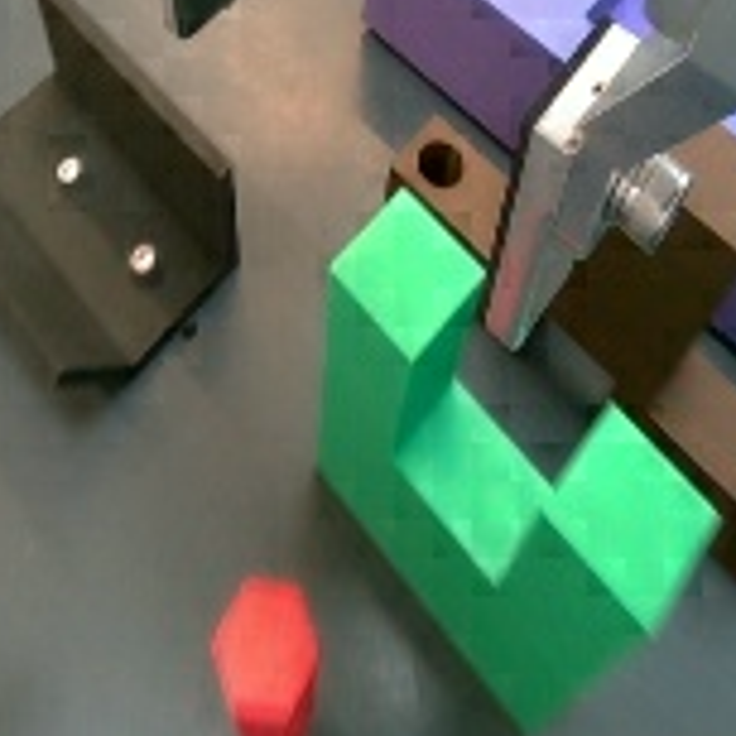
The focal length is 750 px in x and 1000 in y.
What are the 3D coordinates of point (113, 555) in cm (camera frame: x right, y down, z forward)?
(-9.1, 5.0, 26.5)

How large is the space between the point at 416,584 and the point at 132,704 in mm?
100

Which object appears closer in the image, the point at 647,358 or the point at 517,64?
the point at 647,358

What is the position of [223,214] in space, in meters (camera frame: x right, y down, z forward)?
(-0.056, -0.045, 0.284)

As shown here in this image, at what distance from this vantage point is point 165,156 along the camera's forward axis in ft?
0.96

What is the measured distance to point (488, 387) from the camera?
0.997 feet

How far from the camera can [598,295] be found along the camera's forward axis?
0.26m

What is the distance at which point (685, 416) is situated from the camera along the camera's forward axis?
0.896 ft

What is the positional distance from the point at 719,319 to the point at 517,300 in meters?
0.21

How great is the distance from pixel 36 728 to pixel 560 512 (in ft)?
0.58

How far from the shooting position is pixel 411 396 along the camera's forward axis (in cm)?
21.0

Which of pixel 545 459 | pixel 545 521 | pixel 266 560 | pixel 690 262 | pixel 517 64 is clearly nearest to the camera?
pixel 545 521

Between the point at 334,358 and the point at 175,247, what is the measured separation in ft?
0.37

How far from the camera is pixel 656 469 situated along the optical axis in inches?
7.33

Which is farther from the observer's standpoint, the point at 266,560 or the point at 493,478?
the point at 266,560

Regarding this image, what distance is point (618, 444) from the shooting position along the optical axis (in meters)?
0.19

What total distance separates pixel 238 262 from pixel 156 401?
0.06 meters

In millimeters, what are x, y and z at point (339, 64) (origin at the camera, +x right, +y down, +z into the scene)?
(-14, -112, 361)

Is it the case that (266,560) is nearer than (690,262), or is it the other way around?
(690,262)

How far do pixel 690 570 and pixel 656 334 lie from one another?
75 millimetres

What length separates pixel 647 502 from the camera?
18.3 cm

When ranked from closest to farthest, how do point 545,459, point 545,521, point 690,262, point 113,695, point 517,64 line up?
point 545,521
point 690,262
point 113,695
point 545,459
point 517,64

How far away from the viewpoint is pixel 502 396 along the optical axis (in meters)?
0.30
